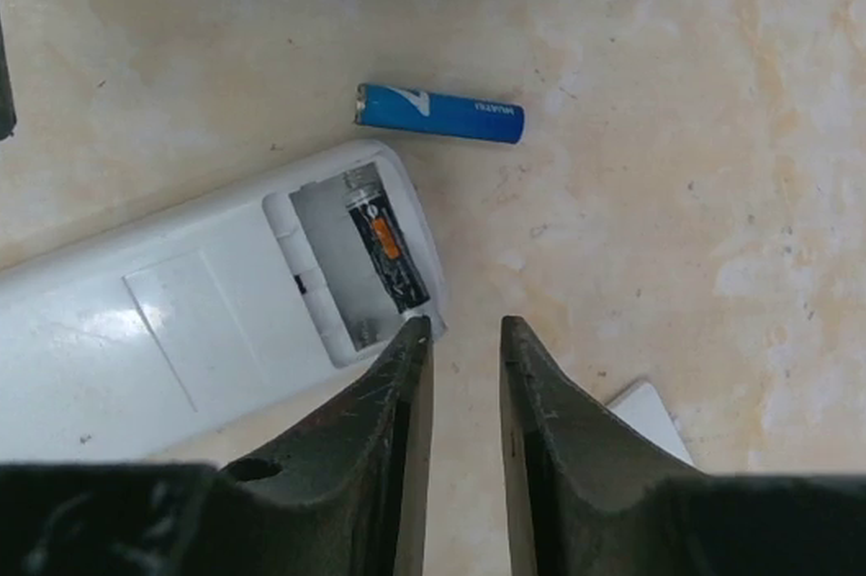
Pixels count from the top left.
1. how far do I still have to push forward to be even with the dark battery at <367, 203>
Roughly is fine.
4 cm
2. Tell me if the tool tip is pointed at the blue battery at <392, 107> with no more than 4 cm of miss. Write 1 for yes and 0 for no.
1
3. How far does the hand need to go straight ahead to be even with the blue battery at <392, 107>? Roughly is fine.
5 cm
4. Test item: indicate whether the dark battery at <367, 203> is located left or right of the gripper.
left
